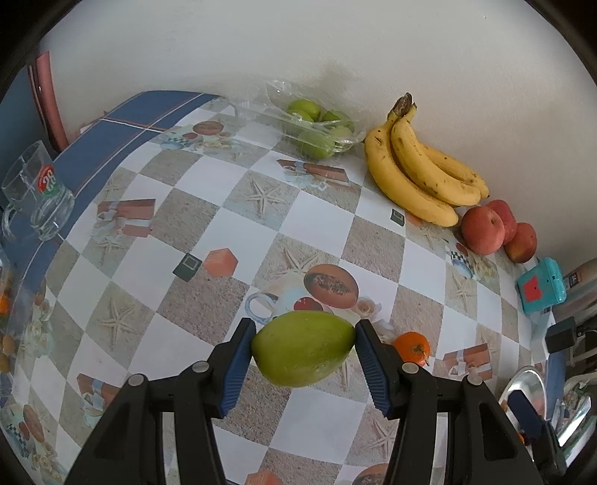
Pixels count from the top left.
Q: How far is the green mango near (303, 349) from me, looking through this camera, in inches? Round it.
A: It's about 4 inches away.
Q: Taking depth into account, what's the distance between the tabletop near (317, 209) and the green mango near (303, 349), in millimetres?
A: Around 179 millimetres, point to point.
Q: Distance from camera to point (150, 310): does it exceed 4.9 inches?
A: Yep
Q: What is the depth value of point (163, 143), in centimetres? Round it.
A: It's about 25 centimetres away.
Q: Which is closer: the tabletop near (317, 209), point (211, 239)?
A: That would be point (211, 239).
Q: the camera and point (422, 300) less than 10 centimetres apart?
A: Nope
